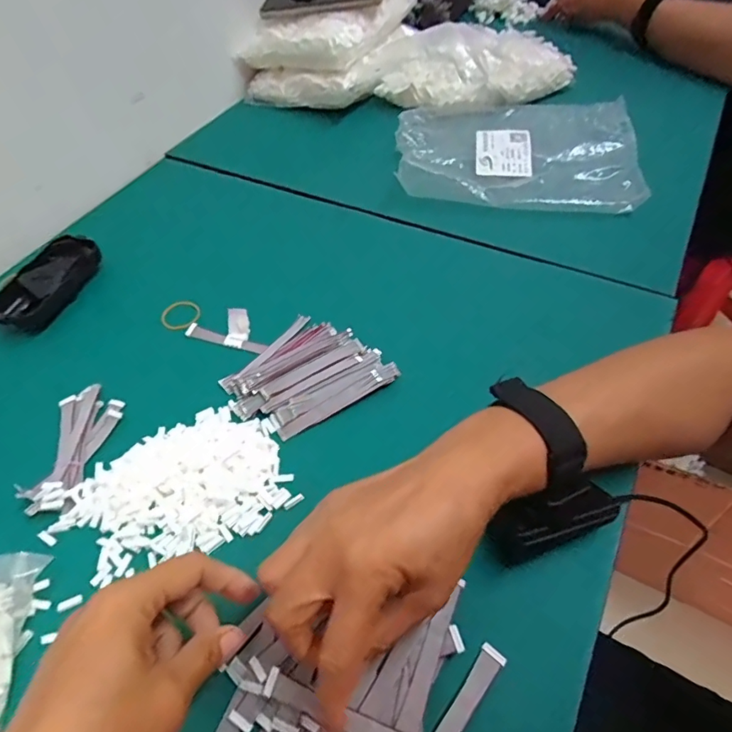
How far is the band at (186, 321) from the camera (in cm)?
44.6
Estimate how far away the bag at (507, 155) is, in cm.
54.4
